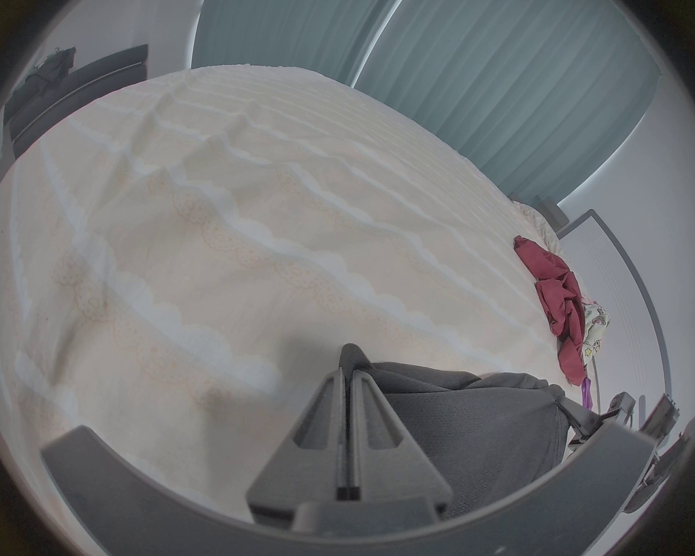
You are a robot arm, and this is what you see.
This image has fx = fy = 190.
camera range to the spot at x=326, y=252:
131 mm.
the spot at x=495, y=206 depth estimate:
522 mm.
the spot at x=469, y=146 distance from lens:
1008 mm.
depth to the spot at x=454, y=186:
376 mm.
